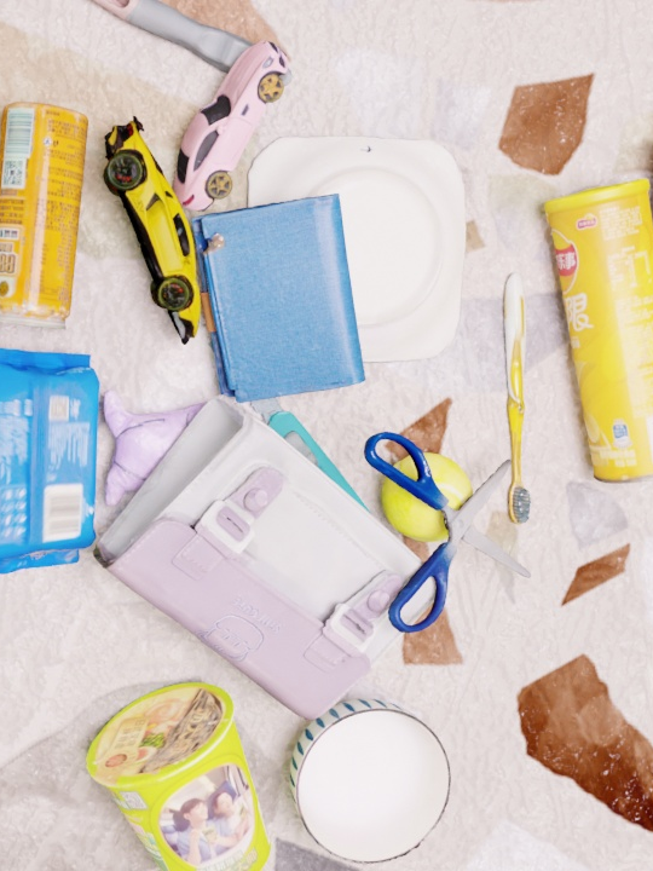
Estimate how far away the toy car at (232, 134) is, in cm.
75.1
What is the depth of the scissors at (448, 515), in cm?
76.0
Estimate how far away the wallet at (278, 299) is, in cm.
76.7
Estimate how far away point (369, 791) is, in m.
0.793
